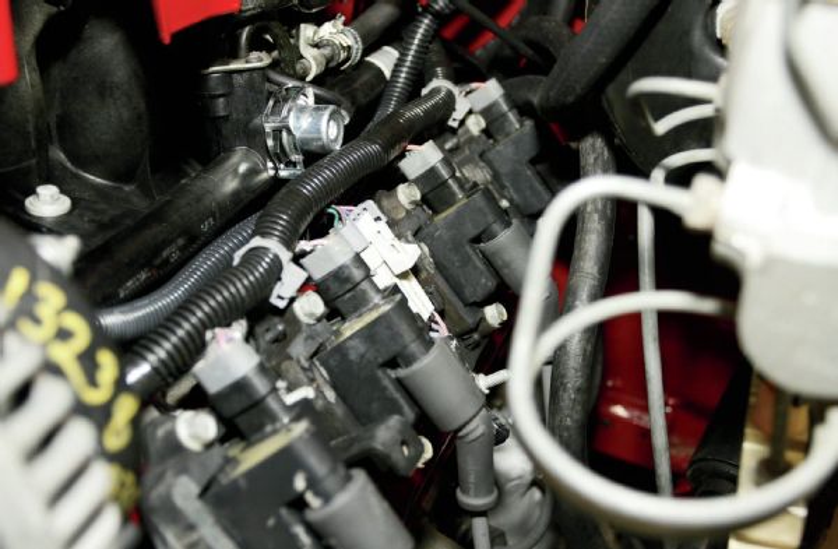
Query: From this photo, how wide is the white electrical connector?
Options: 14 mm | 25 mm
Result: 25 mm
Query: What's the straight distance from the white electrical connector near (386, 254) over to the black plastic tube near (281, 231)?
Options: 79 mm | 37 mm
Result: 79 mm
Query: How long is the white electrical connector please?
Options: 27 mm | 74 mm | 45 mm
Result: 74 mm
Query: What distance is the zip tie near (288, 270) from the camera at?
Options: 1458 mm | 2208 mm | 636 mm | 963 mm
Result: 636 mm
